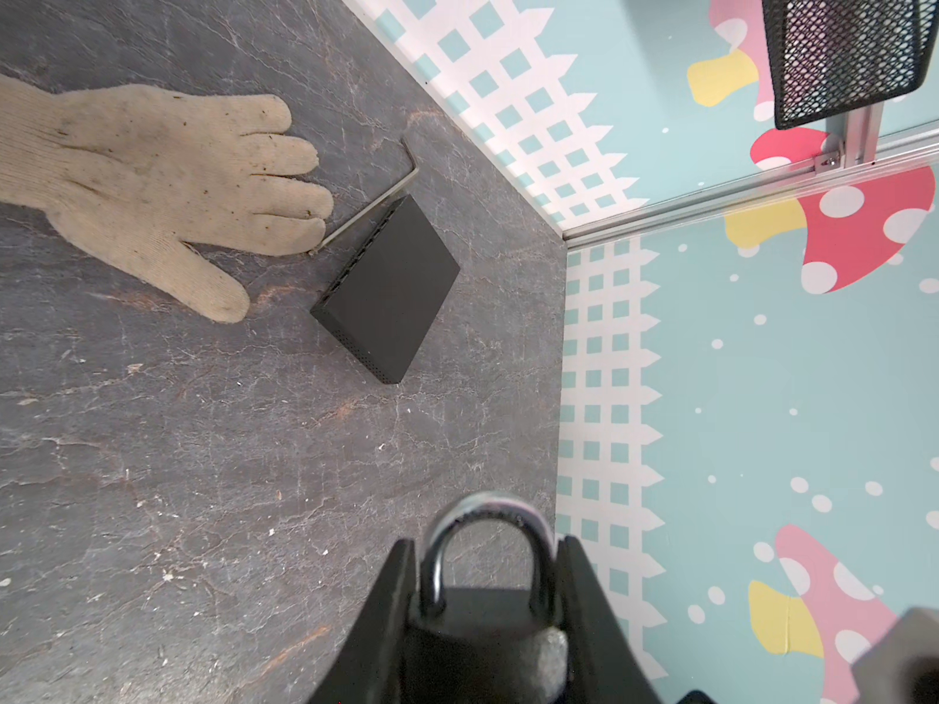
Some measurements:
Input: Moving the cream knit glove which way, right or left, would make it less off-centre in the picture?
A. right
B. left
Output: A
Input: Between the cream knit glove and the image centre, which has the larger pixel x-coordinate, the object or the centre?
A. the centre
B. the object
Output: A
Input: If the gripper sweeps from the far right of the camera view to the far left, does it pass the L-shaped hex key at pixel (373, 210) before or after passing its current position?
A. after
B. before
Output: A
Input: Which would a tape measure from the camera show a smaller reading for, the silver shackle or the L-shaped hex key at pixel (373, 210)?
A. the silver shackle
B. the L-shaped hex key
Output: A
